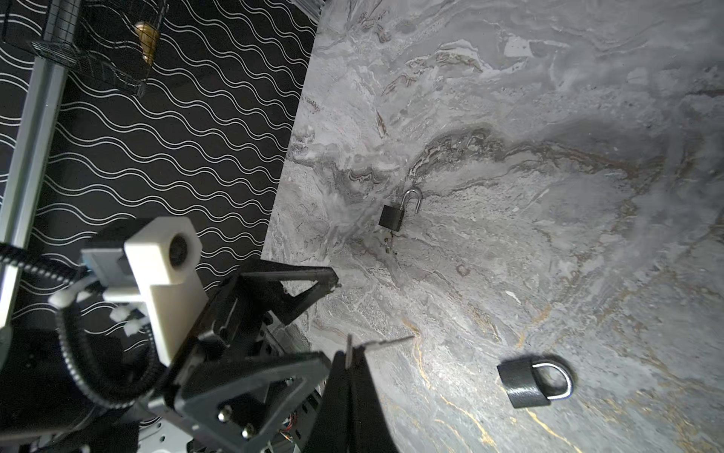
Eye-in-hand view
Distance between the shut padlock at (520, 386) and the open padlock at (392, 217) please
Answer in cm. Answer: 20.7 centimeters.
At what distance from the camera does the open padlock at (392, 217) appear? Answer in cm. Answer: 34.4 centimeters.
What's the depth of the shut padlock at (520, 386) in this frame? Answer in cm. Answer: 21.5 centimeters.
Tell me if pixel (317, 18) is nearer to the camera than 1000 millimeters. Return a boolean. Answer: True
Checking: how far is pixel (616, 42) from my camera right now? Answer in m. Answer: 0.218 meters.
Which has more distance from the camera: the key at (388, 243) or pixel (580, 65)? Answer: The key at (388, 243).
